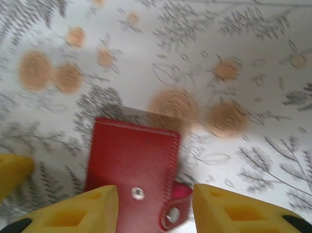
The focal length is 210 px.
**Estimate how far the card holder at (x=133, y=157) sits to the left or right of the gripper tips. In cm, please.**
Left 1.6cm.

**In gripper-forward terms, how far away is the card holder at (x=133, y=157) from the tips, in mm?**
Around 63mm.

